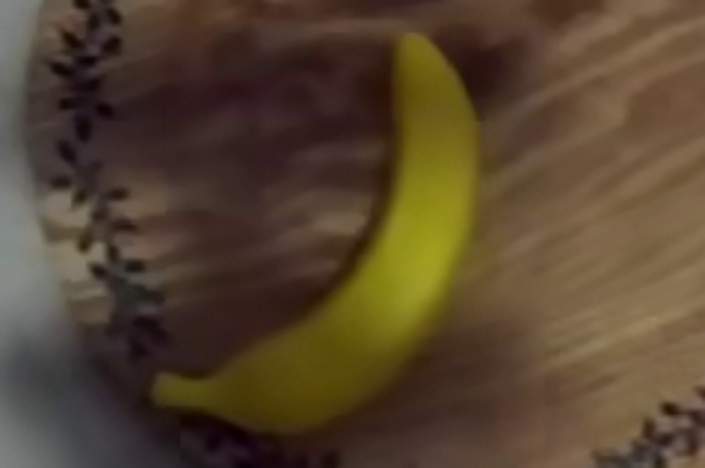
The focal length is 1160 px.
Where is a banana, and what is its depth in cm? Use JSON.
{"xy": [324, 365], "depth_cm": 35.0}
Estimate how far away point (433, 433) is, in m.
0.383
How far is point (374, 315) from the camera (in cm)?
35.2
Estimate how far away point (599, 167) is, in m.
0.399
